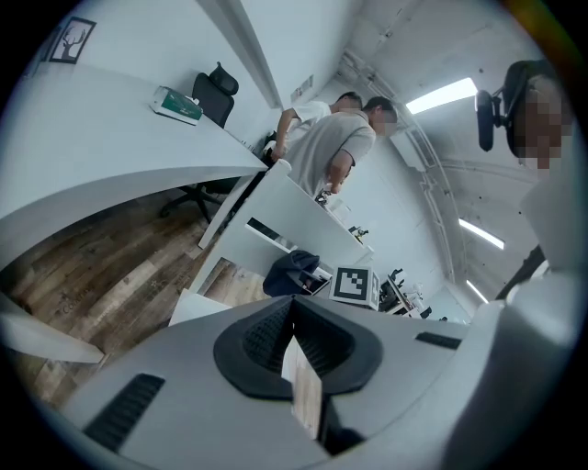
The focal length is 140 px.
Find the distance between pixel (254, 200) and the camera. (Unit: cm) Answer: about 23.3 cm
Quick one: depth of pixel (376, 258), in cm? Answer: about 357.2 cm
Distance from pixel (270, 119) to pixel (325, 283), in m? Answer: about 2.917 m
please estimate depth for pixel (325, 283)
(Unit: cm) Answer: about 22.1 cm
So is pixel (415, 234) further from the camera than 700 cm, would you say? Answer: no
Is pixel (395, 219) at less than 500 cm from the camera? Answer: yes
